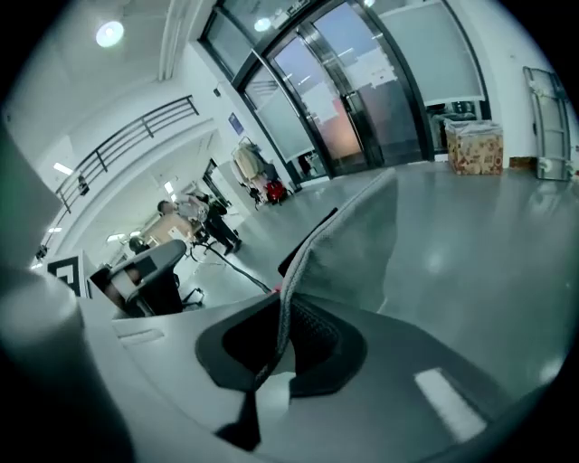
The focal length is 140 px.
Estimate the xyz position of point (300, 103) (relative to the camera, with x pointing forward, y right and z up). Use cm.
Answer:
(166.7, 19.9, 187.4)

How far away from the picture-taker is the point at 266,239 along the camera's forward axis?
1948mm

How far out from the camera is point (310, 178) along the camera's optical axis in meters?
2.688

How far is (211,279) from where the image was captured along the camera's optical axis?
179.5 cm

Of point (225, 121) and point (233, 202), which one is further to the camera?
point (233, 202)

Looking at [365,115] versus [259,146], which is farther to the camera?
[259,146]

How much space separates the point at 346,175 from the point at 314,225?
122.0 centimetres

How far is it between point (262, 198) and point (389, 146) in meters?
2.570

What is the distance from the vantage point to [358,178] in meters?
1.828

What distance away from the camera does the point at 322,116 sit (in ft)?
5.446

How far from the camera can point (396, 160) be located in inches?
58.51

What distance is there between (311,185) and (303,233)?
1439 millimetres

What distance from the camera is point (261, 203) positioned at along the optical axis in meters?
3.485

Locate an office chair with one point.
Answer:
[149,271]

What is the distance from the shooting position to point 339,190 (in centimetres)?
188.0

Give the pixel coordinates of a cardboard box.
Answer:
[474,146]

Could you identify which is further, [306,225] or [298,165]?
[298,165]

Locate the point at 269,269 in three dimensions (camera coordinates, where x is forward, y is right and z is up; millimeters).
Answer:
(1393, -198, -460)

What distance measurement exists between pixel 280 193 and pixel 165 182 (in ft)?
11.408
